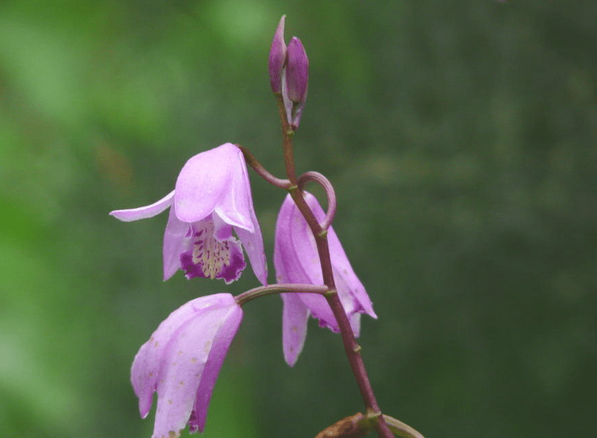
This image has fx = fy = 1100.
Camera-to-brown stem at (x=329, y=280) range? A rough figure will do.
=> approx. 251 mm
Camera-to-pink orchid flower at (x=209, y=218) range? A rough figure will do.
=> approx. 256 mm
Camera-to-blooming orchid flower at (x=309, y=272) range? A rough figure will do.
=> approx. 267 mm
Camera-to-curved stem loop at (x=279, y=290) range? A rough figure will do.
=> approx. 248 mm
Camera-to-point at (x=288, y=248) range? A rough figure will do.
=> approx. 268 mm
